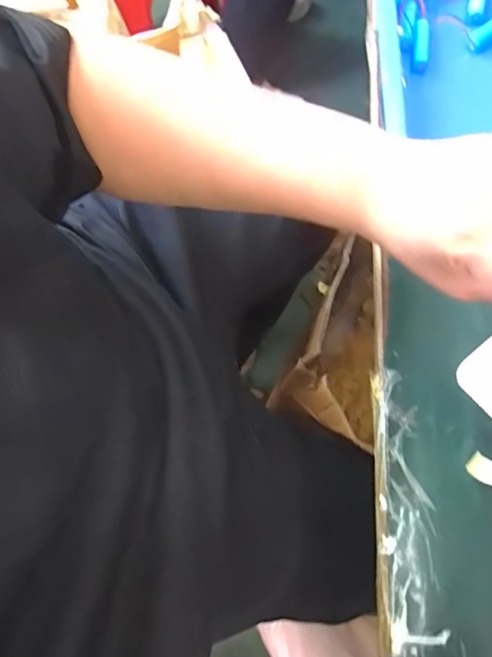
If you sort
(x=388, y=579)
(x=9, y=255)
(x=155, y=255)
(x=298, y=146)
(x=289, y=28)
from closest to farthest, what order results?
1. (x=9, y=255)
2. (x=298, y=146)
3. (x=388, y=579)
4. (x=155, y=255)
5. (x=289, y=28)

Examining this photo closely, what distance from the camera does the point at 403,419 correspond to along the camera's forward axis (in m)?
0.357

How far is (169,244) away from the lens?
0.490 meters

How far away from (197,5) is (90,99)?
1.663ft

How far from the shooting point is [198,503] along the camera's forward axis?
0.318m

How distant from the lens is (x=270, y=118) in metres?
0.295

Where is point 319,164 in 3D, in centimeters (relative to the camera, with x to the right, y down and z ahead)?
(4.3, -9.7, 27.6)

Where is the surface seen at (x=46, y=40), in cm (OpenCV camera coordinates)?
(-12.1, -17.5, 28.6)

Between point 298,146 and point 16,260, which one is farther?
point 298,146

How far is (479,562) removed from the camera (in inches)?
13.05

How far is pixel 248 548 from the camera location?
1.460 ft

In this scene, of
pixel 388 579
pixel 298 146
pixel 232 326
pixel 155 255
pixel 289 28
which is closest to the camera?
pixel 298 146

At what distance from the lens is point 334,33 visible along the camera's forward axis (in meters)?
1.363

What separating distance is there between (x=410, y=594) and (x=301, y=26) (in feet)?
4.902

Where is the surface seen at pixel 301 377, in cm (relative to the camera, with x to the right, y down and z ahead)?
(7.0, 6.2, 58.7)

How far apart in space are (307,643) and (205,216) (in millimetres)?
608

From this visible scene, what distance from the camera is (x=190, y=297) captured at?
511 mm

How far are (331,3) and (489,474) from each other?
1398mm

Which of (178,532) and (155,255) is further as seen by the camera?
(155,255)

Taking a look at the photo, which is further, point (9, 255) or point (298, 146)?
point (298, 146)

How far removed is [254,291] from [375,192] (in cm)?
30.8

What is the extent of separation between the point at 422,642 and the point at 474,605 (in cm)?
4.5

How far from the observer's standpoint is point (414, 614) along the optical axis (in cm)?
31.9
